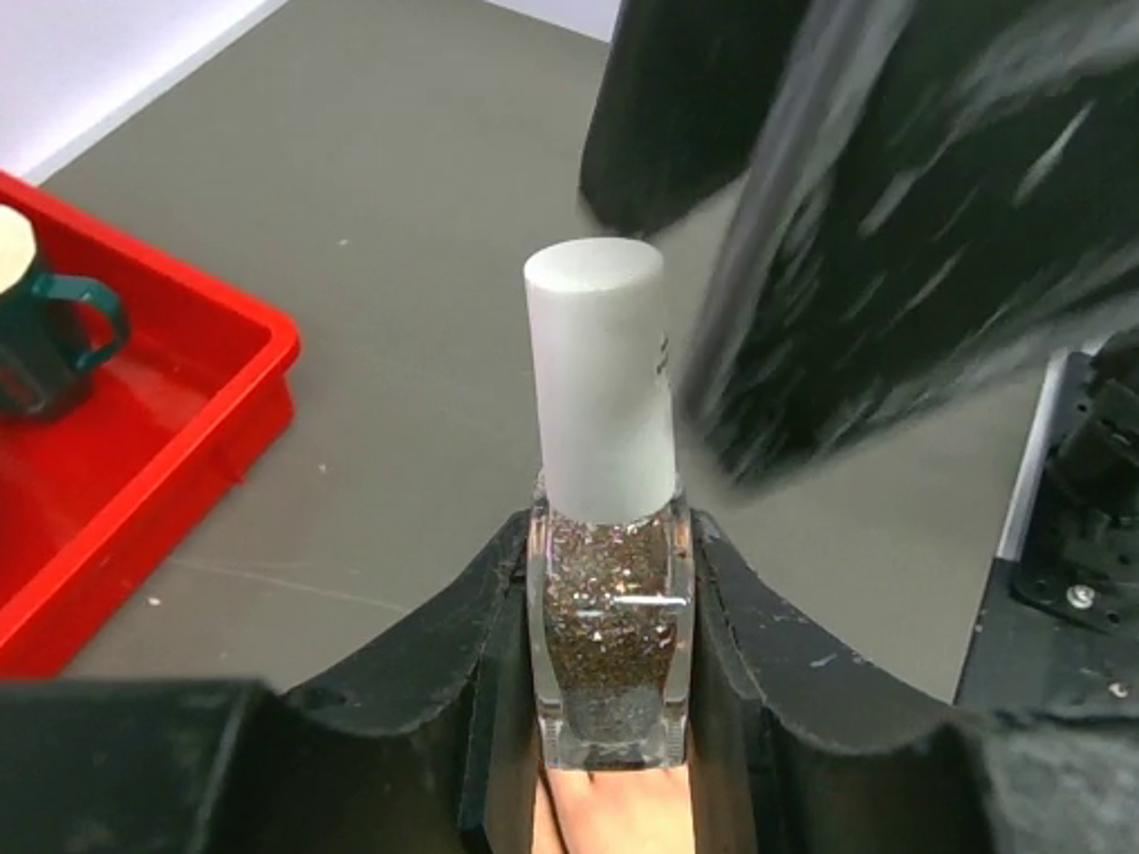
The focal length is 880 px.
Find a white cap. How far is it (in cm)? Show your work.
Position in the image: (597, 375)
Edges: (590, 238), (613, 524)
Size in pixels = sqrt((613 - 590)^2 + (524 - 238)^2) = 287 px
Physical size ≈ 3.3 cm
Distance from the camera = focal length * physical size / size in pixels = 880 * 3.3 / 287 = 10.1 cm
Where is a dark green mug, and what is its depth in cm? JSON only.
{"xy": [3, 308], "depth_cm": 43.6}
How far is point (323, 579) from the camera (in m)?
0.480
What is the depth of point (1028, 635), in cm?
48.1
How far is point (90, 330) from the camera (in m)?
0.509
